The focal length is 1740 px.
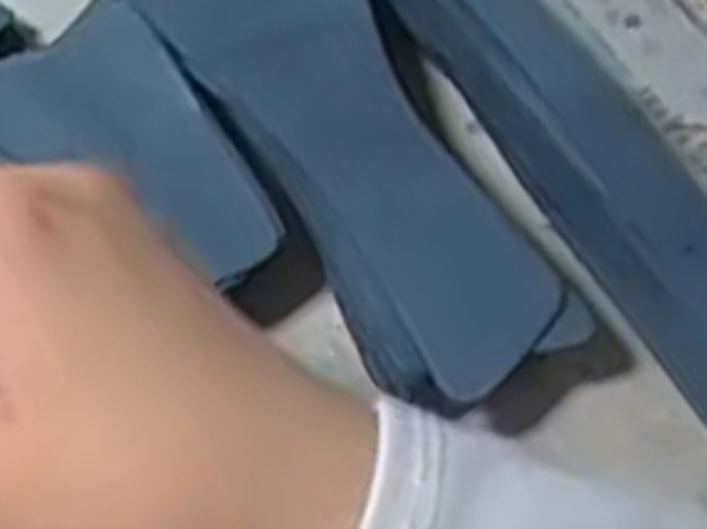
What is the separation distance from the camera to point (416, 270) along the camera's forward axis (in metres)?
0.422

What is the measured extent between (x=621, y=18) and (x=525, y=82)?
68mm

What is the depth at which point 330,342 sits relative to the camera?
0.443 m

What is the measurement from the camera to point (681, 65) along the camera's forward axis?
504 mm

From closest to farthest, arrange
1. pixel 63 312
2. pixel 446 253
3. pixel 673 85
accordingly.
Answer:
pixel 63 312 < pixel 446 253 < pixel 673 85

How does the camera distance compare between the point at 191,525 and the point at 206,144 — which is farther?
the point at 206,144

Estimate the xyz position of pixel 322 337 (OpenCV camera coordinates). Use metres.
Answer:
(-0.008, 0.019, 0.444)

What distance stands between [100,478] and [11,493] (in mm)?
16

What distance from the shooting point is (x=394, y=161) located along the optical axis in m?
0.441

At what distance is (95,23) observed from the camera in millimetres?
464

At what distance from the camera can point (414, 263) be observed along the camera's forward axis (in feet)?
1.388

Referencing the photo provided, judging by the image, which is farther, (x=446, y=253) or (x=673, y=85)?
(x=673, y=85)

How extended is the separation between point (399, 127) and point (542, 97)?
0.039 metres

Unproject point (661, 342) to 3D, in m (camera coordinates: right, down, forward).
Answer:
(0.077, 0.020, 0.440)

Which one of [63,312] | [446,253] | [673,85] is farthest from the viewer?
[673,85]

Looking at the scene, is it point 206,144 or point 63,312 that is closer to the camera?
point 63,312

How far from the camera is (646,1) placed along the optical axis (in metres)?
0.522

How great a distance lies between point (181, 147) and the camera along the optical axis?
0.440 meters

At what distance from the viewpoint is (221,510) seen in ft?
0.923

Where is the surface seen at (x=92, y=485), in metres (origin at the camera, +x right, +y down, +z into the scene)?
(-0.043, 0.036, 0.284)

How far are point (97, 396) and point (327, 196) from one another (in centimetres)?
16.3

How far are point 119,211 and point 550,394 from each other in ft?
0.561

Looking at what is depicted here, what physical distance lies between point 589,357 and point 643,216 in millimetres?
38
